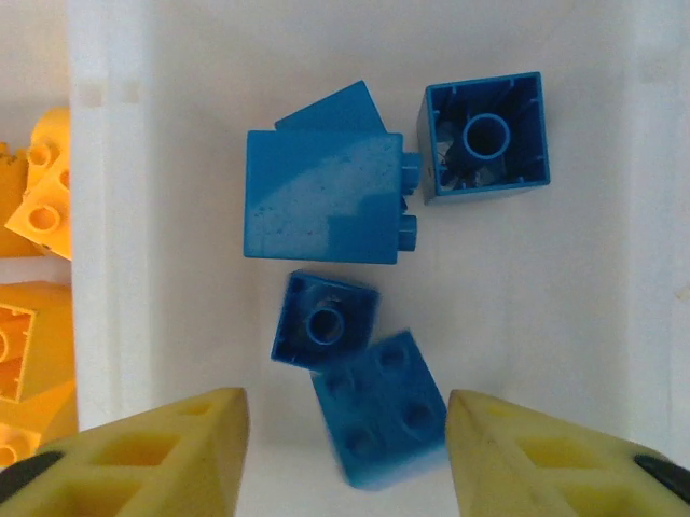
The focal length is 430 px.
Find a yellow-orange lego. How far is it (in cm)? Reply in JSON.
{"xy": [37, 336], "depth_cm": 13.9}
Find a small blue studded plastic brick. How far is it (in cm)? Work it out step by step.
Location: (329, 315)
Opposite edges: (281, 314), (369, 334)
Span in pixels = sqrt((369 - 281)**2 + (334 - 314)**2) = 90 px
Actual span ~ 3.1 cm
Distance from the camera = focal length * actual span / span in pixels = 430 * 3.1 / 90 = 14.8 cm
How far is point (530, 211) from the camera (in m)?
0.143
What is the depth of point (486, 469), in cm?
7.1
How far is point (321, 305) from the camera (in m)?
0.143
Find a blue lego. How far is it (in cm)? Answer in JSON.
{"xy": [480, 126], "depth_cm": 12.3}
